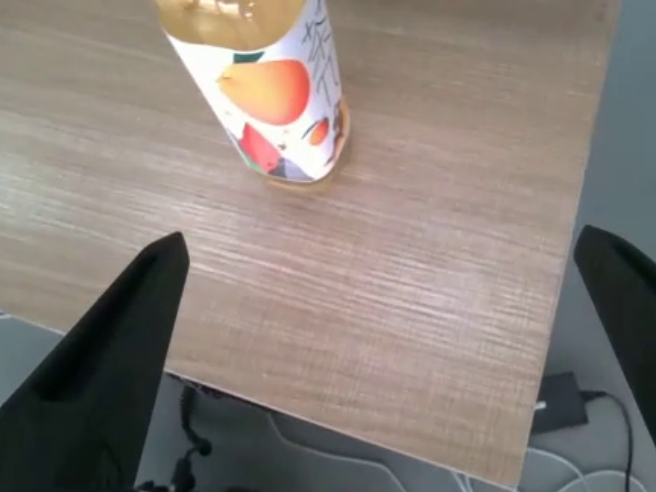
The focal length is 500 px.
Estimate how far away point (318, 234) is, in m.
0.313
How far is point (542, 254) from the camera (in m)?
0.290
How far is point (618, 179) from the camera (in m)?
1.085
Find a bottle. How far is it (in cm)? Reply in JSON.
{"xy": [252, 44], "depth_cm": 19.8}
